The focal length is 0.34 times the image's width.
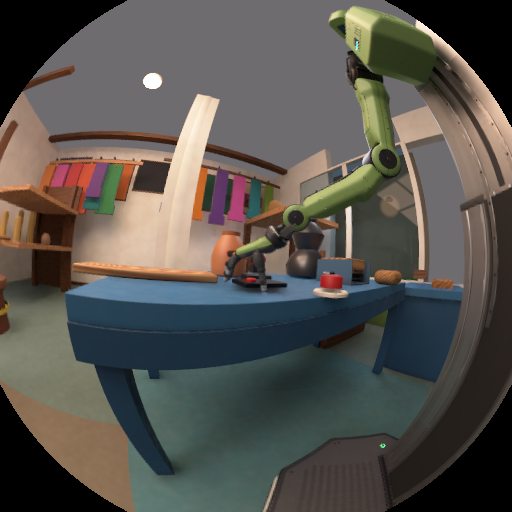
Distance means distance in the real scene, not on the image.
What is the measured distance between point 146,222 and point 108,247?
1036 millimetres

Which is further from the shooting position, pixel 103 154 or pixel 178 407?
pixel 103 154

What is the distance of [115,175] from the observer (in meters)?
2.273

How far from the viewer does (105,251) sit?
105.43 inches

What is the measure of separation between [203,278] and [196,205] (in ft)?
9.924

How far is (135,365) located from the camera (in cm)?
20.5

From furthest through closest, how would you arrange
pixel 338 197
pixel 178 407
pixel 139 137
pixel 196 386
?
pixel 139 137 → pixel 196 386 → pixel 178 407 → pixel 338 197

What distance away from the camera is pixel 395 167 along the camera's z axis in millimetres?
278

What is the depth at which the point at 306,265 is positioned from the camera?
95.2 centimetres

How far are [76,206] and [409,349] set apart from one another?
4841 millimetres

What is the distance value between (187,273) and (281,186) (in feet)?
14.251

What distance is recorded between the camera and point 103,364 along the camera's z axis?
17.4 centimetres

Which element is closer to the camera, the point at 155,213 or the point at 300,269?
the point at 300,269

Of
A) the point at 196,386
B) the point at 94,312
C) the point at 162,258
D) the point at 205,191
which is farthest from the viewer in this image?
the point at 205,191

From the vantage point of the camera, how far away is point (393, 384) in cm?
70.2

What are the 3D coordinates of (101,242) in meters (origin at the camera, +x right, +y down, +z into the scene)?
(-3.289, -0.287, 2.625)

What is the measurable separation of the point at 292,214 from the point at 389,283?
73.9 centimetres

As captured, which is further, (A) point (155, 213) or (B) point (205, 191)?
(B) point (205, 191)

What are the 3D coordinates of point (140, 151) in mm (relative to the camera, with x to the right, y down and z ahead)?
(-2747, -2485, 2921)

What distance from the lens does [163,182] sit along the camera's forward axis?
3.254m

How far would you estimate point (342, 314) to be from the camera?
1.520ft

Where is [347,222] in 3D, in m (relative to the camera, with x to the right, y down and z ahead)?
(1.489, -0.545, 2.502)

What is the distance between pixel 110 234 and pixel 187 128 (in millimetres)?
2727
